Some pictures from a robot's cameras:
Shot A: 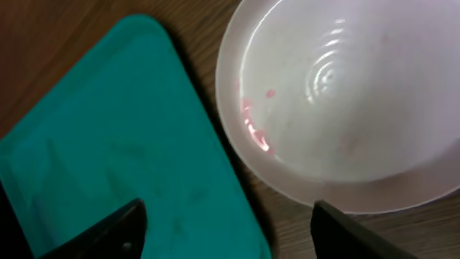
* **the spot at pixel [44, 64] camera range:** 33 cm
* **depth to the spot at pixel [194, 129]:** 24 cm
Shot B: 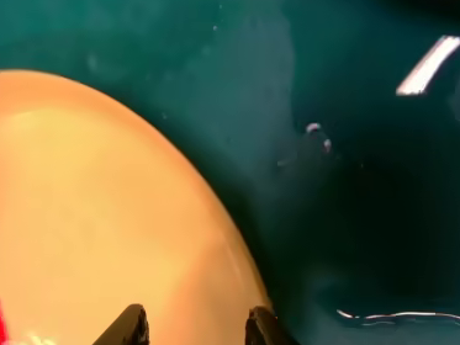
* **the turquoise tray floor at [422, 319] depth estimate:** 11 cm
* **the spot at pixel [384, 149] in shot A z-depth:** 17 cm
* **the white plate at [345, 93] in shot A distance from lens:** 18 cm
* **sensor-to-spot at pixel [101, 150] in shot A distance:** 30 cm
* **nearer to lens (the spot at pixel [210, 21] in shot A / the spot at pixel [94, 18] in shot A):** the spot at pixel [210, 21] in shot A
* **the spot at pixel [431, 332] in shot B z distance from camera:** 11 cm
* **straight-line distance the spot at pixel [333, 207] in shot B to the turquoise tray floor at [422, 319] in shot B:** 4 cm
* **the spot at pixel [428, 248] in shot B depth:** 11 cm
